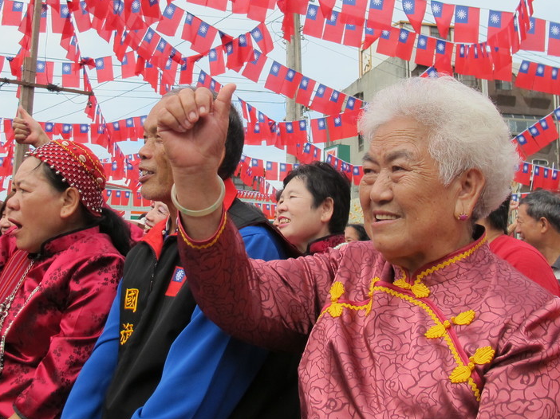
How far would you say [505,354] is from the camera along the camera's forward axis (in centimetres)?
159

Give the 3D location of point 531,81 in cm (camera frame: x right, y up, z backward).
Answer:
(322, 164, -836)

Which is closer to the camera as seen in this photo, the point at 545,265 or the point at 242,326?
the point at 242,326

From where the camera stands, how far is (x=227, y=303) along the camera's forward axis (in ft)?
5.99

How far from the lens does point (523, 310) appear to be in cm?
166

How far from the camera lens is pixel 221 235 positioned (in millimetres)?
1758

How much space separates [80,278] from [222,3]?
15.0 ft

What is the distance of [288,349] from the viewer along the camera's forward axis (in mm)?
2104

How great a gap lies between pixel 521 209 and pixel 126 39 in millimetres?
4774

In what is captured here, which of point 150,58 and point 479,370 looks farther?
point 150,58

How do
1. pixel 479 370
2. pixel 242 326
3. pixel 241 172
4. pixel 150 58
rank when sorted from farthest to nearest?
pixel 241 172 → pixel 150 58 → pixel 242 326 → pixel 479 370

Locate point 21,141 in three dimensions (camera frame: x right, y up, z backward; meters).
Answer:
(-1.30, 0.34, -3.18)

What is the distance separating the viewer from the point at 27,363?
99.6 inches

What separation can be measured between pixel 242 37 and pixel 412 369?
21.7 feet

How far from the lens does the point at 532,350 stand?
158cm

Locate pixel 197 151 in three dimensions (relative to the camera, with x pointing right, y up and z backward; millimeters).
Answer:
(-218, 153, -1694)

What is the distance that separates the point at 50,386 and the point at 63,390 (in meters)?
0.05

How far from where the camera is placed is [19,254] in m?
2.84

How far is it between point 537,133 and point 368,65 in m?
5.64

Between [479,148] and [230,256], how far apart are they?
2.51ft

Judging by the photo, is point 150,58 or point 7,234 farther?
point 150,58

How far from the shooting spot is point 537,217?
191 inches

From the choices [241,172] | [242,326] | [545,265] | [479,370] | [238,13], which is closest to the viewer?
[479,370]
